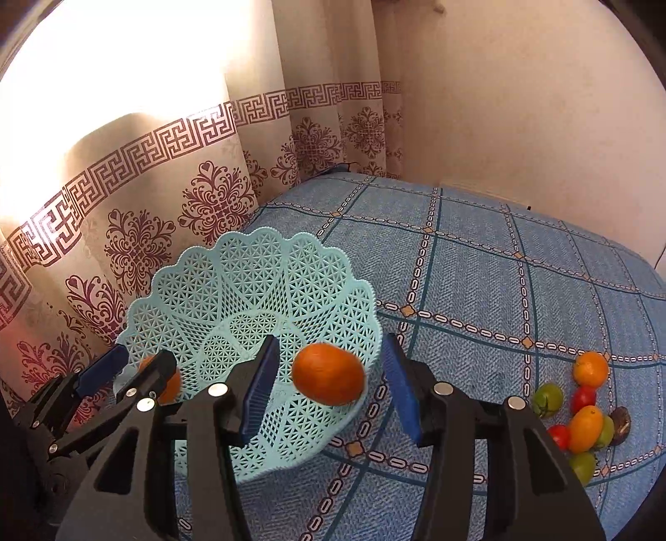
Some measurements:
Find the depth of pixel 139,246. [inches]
Around 11.3 inches.
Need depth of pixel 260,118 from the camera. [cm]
Around 35.0 centimetres.
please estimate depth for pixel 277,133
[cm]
Around 37.3 centimetres.
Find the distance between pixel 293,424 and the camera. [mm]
Around 149 millimetres.
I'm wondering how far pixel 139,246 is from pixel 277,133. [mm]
Around 279 millimetres.
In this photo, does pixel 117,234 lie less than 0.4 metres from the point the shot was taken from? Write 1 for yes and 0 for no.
1
